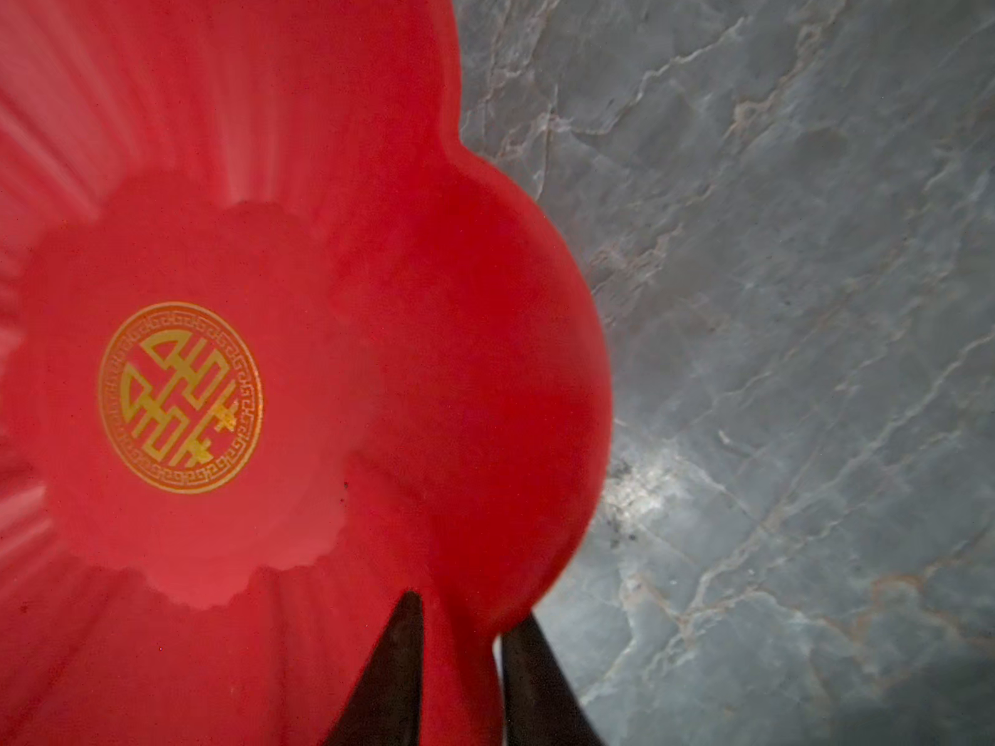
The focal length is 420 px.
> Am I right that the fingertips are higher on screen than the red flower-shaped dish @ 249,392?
no
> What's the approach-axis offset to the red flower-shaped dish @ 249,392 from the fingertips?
around 2.4 inches
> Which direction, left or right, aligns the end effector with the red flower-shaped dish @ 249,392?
left
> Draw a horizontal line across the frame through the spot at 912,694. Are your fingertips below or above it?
above
